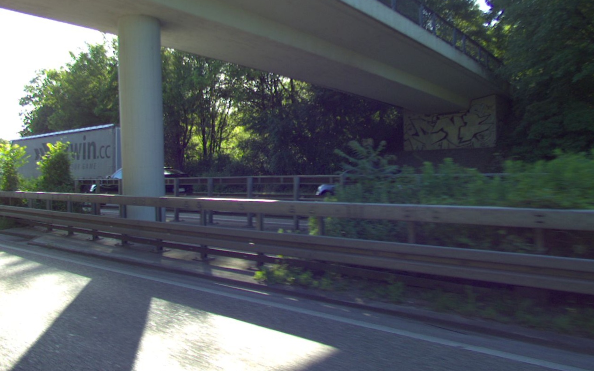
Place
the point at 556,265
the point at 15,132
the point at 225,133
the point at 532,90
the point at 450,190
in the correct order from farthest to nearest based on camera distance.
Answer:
the point at 15,132 > the point at 225,133 > the point at 532,90 > the point at 450,190 > the point at 556,265

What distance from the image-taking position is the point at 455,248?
20.2 feet

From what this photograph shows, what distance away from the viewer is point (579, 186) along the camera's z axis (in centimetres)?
581

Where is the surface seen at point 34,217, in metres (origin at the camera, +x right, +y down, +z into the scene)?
(-6.96, 0.83, 11.75)

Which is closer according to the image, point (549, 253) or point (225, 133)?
point (549, 253)

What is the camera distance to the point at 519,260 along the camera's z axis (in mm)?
4681

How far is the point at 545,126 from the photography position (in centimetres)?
2125

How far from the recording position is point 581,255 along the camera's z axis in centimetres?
482

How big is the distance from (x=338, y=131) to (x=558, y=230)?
21.9 m

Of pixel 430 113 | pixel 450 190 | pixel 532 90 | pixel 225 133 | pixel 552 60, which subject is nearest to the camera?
pixel 450 190

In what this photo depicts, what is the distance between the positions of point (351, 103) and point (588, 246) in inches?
872

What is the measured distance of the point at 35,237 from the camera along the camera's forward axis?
37.4 ft

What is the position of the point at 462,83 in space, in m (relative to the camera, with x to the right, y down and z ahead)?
(8.09, -4.90, 23.75)

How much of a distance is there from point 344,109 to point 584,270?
71.7 ft

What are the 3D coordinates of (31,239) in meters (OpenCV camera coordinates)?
(-6.95, 1.39, 11.58)

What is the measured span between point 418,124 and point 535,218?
25330mm

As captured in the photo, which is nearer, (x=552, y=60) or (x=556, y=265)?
(x=556, y=265)

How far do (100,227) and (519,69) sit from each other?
18637mm

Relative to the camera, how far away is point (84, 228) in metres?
9.79

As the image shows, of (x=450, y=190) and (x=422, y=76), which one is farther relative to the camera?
(x=422, y=76)

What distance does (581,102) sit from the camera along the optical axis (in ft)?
69.9

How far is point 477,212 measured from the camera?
5.10m

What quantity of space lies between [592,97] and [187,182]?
22255mm
